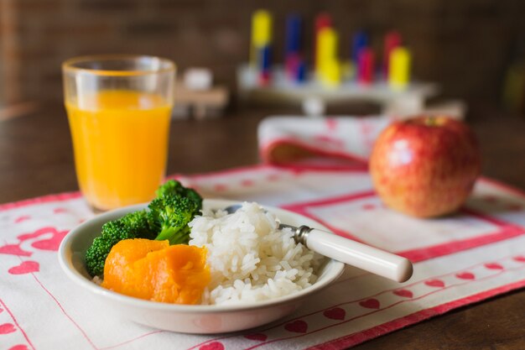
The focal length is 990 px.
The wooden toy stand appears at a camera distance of 44.2 in.
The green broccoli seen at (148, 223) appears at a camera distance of 23.8 in.
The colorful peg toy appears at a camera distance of 45.3 in.
